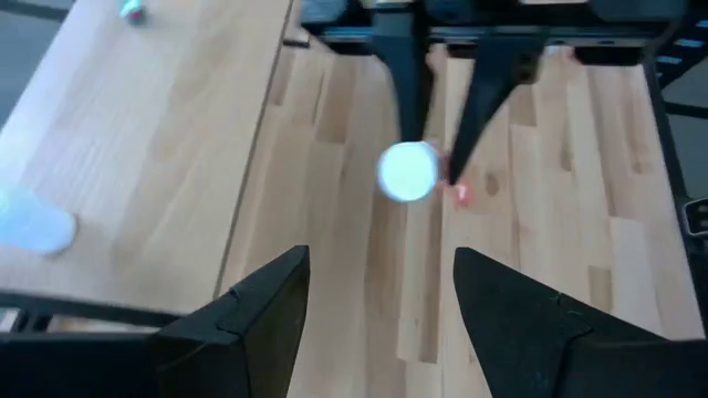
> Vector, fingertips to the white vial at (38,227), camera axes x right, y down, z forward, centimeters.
(-21.6, -0.3, 11.9)
